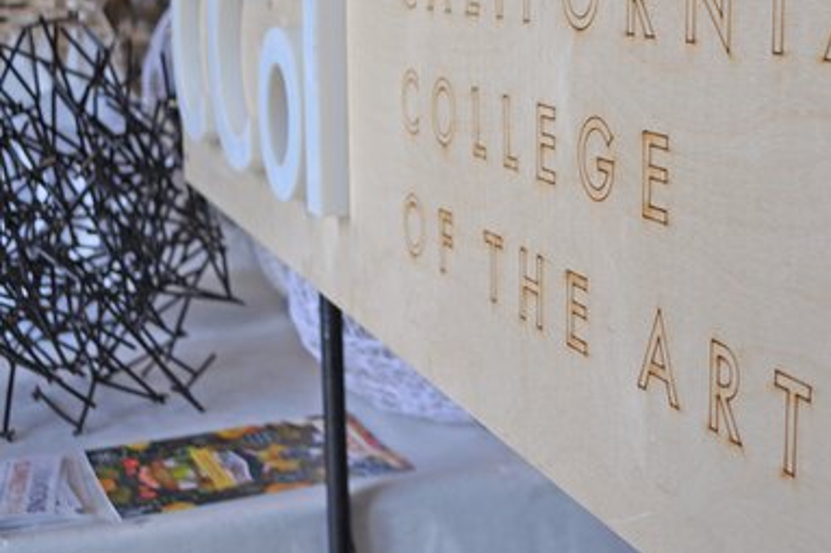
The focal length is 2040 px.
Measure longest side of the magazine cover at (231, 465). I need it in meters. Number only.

0.254

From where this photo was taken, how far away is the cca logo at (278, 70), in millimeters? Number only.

1476

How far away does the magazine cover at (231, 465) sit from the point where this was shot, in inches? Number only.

66.9

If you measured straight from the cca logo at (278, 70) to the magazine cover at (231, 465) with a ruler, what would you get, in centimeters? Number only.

39.3

